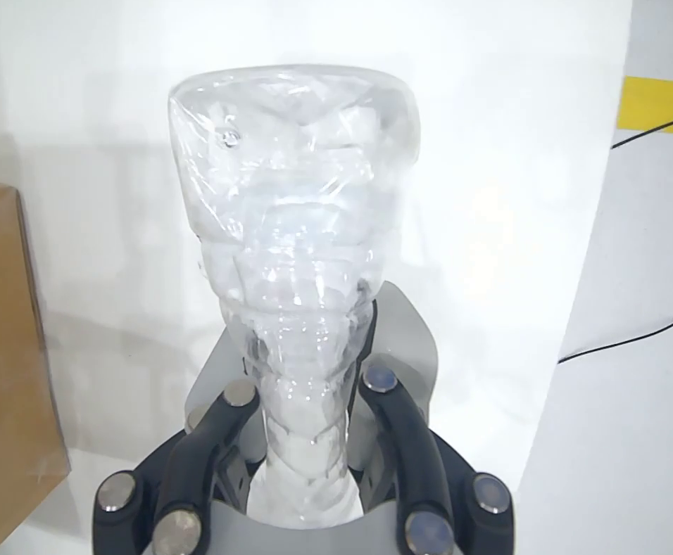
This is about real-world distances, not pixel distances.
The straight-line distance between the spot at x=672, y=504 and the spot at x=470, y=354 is 1.234 metres.
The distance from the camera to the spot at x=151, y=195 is 0.193 metres.
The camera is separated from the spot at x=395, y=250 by 0.188 metres.
